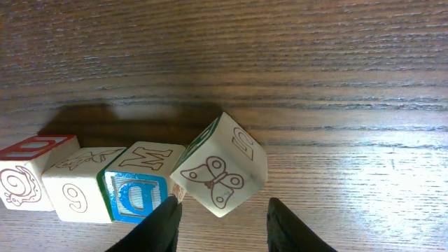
Which way, up or down in the wrist camera picture, should the jaws move so they point straight at the red-lettered pale wooden cube at (30,157)?

Up.

What left-right and up-down translation of the end effector aligns it with the blue-lettered cube at (141,185), leaving depth alone?

Left: 1.4 inches, up: 0.3 inches.

How far ahead of your fingertips is the red-lettered pale wooden cube at (30,157), counting only the way the gripper faces?

About 0.8 inches.

